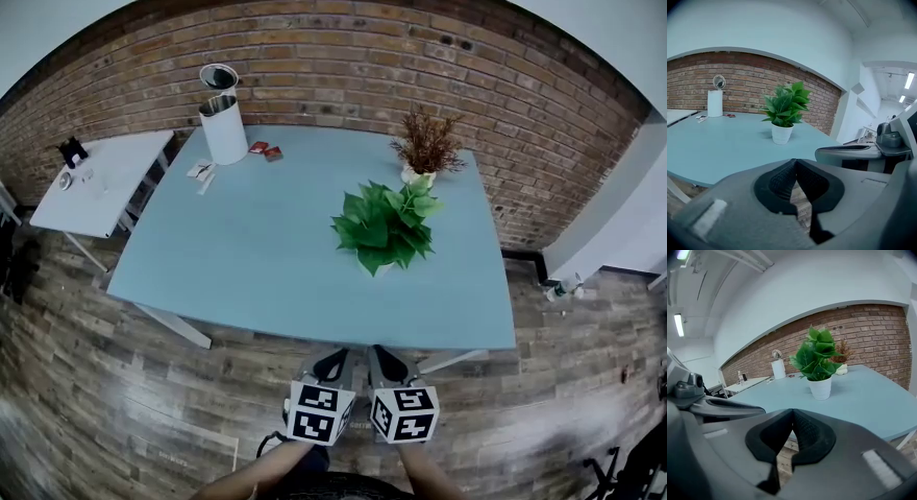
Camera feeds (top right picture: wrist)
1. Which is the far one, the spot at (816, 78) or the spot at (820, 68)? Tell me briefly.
It's the spot at (816, 78).
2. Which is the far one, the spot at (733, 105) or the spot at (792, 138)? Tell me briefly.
It's the spot at (733, 105).
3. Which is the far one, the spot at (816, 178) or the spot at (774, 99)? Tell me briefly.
It's the spot at (774, 99).
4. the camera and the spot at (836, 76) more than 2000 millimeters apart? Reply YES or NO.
NO
